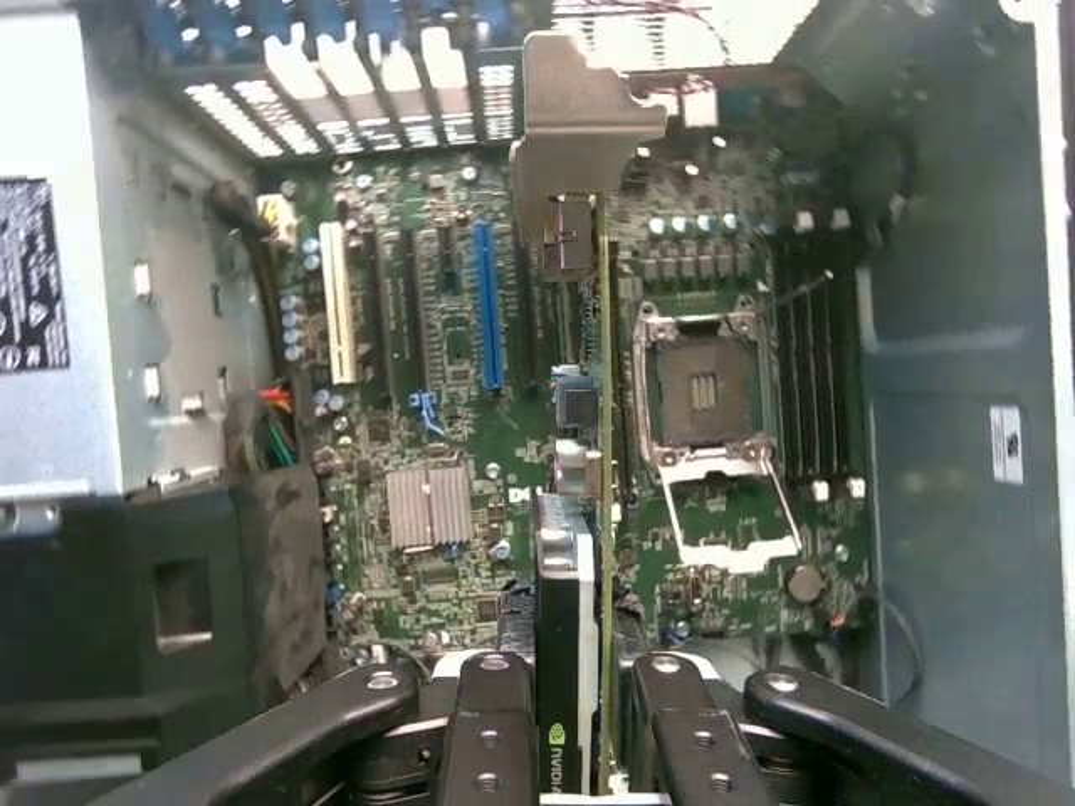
The circuit board near (437, 388) is the target; the vertical direction the bracket needs to travel in the image is down.
Moving the circuit board near (437, 388) over to the open processor socket requires a horizontal shift in the frame to the right.
Seen from the camera, the offset of the open processor socket near (706, 388) from the graphics card near (571, 590) is 8.9cm to the right, 4.6cm up and 24.8cm forward.
Relative to the circuit board near (437, 388), the graphics card in camera depth is closer.
Compared with the bracket, the open processor socket is, in distance from the camera, farther.
